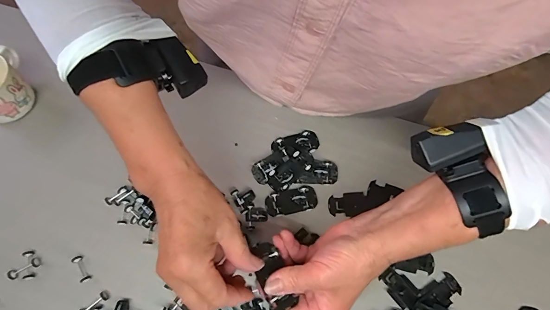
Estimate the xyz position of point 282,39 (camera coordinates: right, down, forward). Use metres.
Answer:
(0.006, -0.090, 0.252)

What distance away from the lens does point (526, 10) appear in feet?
0.56

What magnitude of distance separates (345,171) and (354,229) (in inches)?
6.71

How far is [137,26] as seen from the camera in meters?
0.27

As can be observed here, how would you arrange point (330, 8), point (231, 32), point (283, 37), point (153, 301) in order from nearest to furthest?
point (330, 8)
point (283, 37)
point (231, 32)
point (153, 301)

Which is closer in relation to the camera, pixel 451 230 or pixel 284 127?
pixel 451 230

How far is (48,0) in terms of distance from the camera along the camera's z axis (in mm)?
238

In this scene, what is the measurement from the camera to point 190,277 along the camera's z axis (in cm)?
24.2

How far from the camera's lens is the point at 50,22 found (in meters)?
0.24

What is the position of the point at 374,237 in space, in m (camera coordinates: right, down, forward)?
(0.085, 0.071, 0.279)

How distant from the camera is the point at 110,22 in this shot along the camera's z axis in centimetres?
25.4

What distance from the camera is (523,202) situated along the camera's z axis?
25.5 cm

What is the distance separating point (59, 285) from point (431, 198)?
0.40m

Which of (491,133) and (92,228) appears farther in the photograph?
(92,228)

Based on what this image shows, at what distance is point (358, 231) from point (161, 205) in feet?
0.56

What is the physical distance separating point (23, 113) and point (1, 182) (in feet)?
0.32

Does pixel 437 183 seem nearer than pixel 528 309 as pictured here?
Yes

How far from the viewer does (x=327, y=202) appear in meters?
0.42

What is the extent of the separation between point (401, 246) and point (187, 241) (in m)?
0.17

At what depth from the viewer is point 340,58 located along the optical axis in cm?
24.5

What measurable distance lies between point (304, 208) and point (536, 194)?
229mm

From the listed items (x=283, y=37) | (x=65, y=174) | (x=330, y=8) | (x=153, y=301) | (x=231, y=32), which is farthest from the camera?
(x=65, y=174)

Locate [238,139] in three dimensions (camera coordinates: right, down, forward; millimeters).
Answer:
(-50, -21, 447)
